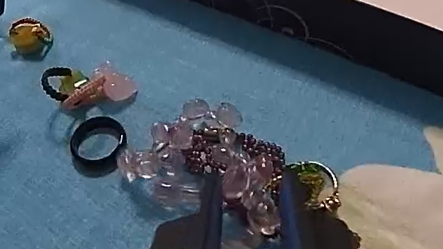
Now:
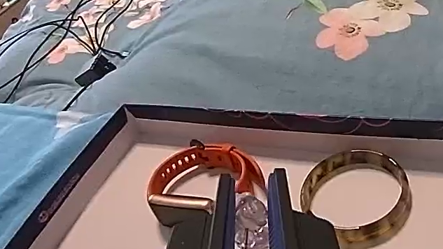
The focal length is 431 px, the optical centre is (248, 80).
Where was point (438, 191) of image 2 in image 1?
out of view
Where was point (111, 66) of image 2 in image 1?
out of view
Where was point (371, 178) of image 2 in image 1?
out of view
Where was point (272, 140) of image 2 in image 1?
out of view
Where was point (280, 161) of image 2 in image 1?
out of view
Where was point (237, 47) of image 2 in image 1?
out of view
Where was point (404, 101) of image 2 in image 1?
out of view
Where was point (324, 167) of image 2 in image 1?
out of view
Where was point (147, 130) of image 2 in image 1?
out of view
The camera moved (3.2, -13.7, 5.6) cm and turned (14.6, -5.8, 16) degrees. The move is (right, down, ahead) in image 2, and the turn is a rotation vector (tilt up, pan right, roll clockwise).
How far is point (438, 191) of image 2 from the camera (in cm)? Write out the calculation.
In image 1: out of view, so can't triangulate
Depth by eye ≈ 21.7 cm
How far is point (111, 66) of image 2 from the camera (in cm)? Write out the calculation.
In image 1: out of view, so can't triangulate
Depth by eye ≈ 68.6 cm
